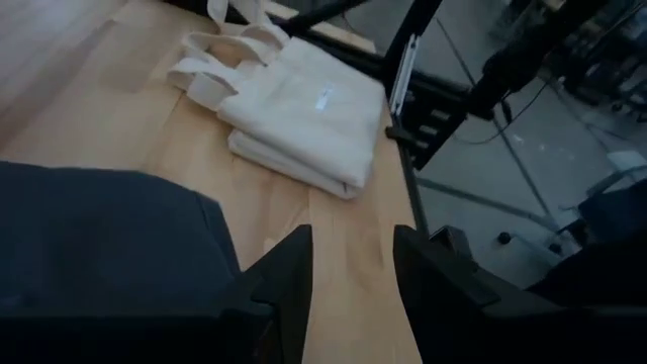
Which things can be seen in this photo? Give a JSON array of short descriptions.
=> ["folded cream fabric bag with handles", "dark grey-blue cloth", "light wooden tabletop", "black gripper fingers", "black metal frame", "grey floor", "cable on the floor"]
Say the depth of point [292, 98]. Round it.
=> about 45 cm
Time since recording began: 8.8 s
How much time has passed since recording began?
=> 8.8 seconds
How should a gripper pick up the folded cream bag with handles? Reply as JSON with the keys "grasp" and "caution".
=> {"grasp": "pinch the folded layers together at an edge", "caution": "grip all the layers so it does not unfold, and keep the loose handles from snagging"}
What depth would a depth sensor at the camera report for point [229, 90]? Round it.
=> about 41 cm
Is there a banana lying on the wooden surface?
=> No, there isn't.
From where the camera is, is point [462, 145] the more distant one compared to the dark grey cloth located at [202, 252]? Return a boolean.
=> true
